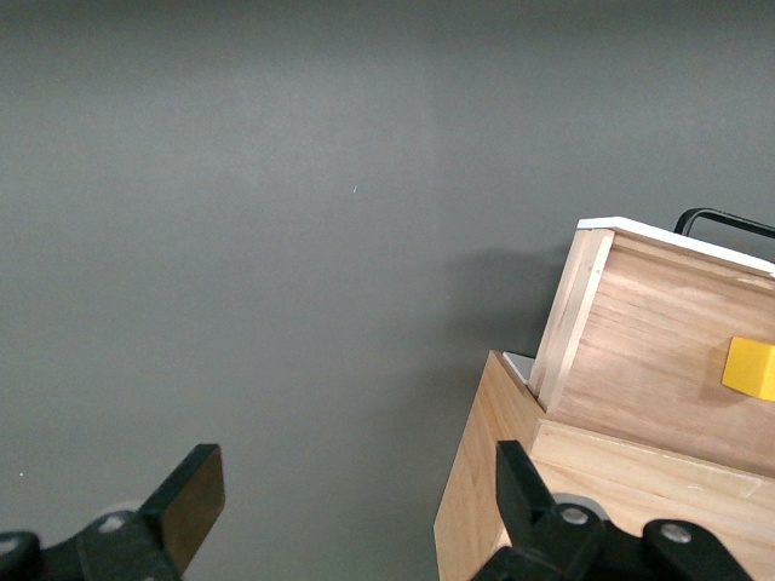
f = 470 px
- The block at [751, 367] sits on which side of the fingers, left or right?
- Right
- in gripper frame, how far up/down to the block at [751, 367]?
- 1.1 in down
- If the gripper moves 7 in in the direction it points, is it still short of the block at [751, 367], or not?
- Yes
